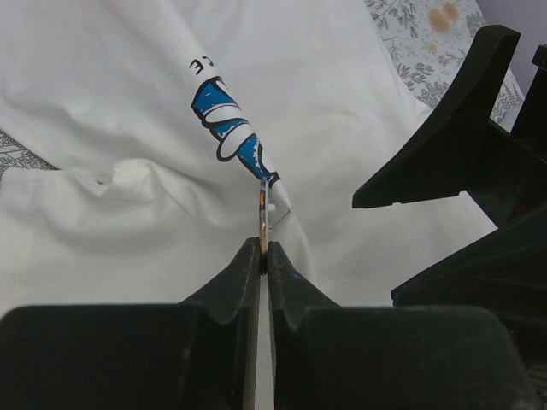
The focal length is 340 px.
less depth (the surface at (237,237) vs the surface at (195,350)) = the surface at (195,350)
depth to the surface at (148,114) = 257 mm
the surface at (226,309) z-depth = 75 mm
